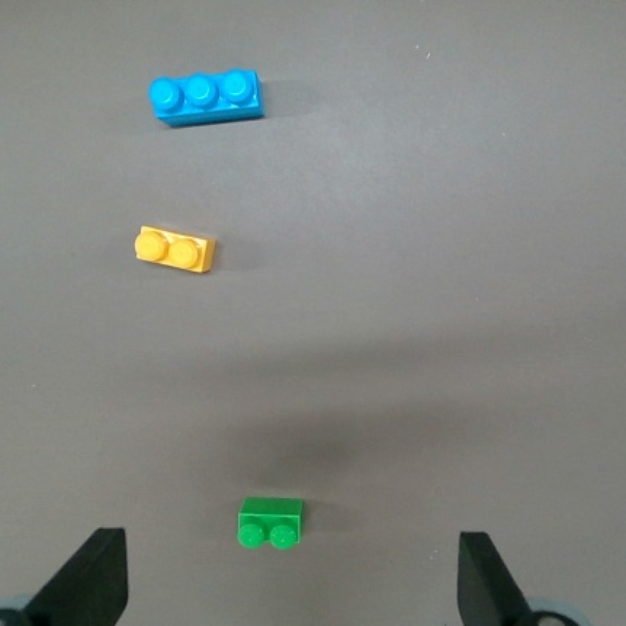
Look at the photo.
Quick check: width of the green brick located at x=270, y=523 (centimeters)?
Edge to edge, the green brick located at x=270, y=523 spans 4.7 centimeters.
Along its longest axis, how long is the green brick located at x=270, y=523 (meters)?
Physically, the green brick located at x=270, y=523 is about 0.066 meters in length.
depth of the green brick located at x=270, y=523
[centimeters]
The green brick located at x=270, y=523 lies at roughly 56.4 centimeters from the camera.
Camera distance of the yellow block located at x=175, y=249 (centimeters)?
The distance between the lens and the yellow block located at x=175, y=249 is 51.2 centimeters.
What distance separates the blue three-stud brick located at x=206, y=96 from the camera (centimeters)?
The estimated depth of the blue three-stud brick located at x=206, y=96 from the camera is 48.5 centimeters.
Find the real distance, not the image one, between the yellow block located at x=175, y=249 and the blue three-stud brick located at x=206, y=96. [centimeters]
The distance of the yellow block located at x=175, y=249 from the blue three-stud brick located at x=206, y=96 is about 13.6 centimeters.
